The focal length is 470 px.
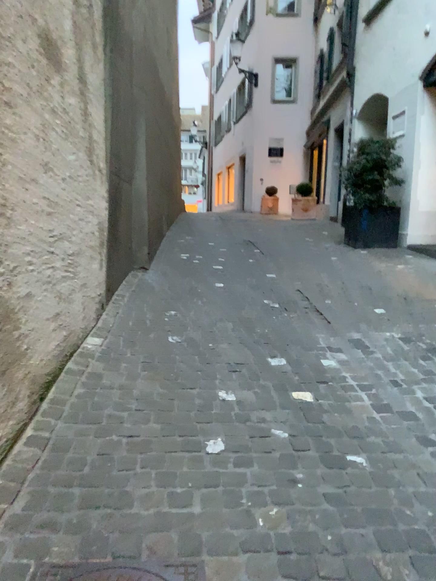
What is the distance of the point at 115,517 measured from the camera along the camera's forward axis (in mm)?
1621

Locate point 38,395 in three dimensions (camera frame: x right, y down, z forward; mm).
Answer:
(-832, 517, 2213)

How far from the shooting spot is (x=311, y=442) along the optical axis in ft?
6.93

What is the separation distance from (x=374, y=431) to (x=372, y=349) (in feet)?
3.42

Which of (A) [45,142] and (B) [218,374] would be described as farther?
(B) [218,374]

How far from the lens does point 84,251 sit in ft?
9.94

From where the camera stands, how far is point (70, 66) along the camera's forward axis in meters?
2.79

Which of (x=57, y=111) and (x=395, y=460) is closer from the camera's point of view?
(x=395, y=460)

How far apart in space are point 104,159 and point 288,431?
8.24ft

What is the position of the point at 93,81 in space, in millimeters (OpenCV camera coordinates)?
(-856, -1397, 3277)

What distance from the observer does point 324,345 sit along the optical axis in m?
3.24

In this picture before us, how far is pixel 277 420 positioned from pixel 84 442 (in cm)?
90

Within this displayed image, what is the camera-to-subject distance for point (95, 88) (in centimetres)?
334

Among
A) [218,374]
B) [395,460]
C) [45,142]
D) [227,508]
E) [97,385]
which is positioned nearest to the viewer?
[227,508]

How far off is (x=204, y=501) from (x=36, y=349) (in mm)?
1008

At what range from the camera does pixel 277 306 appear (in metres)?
4.03

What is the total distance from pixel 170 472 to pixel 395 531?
0.83 m

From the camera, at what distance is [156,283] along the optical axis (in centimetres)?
458

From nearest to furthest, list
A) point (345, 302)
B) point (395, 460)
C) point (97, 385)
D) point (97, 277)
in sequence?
point (395, 460) < point (97, 385) < point (97, 277) < point (345, 302)

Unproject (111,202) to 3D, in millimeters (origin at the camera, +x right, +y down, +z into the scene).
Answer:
(-894, -694, 4012)

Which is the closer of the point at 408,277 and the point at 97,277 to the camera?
the point at 97,277

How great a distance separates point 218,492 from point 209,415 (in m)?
0.55

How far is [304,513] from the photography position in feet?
5.52
